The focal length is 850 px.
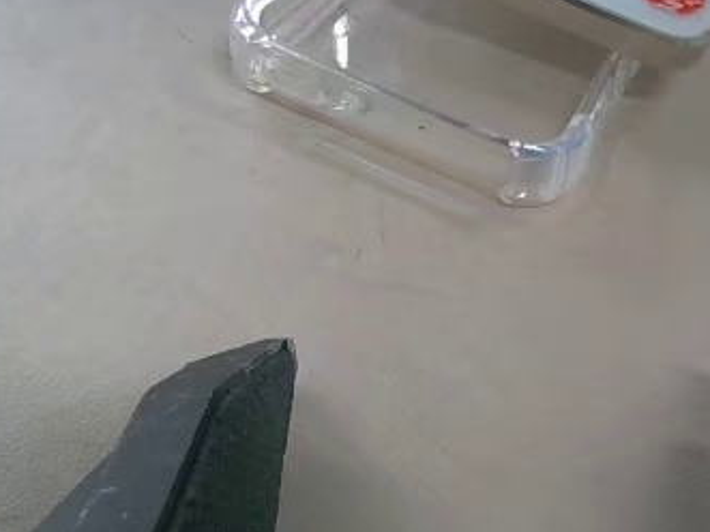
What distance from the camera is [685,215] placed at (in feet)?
0.411

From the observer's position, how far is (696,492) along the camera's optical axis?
3.77 inches

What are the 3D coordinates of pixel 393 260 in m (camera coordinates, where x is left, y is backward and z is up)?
(-0.006, -0.120, 0.001)

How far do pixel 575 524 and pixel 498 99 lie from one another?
7.3 cm

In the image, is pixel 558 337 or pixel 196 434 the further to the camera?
pixel 558 337

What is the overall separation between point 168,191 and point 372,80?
0.126 feet

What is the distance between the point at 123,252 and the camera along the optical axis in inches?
4.63

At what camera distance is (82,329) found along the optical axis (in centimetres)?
10.9

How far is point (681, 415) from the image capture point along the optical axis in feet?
0.339

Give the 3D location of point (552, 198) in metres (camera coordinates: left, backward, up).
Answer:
(-0.030, -0.127, 0.010)

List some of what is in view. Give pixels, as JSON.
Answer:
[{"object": "clear plastic phone case", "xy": [410, 67]}]

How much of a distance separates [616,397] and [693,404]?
1.0 centimetres

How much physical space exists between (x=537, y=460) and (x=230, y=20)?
0.087 m

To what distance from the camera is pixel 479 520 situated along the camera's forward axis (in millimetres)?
95

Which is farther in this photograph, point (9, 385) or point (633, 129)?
point (633, 129)

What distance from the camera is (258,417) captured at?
8.8cm

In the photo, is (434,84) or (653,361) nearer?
(653,361)

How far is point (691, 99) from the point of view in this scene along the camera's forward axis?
141 millimetres
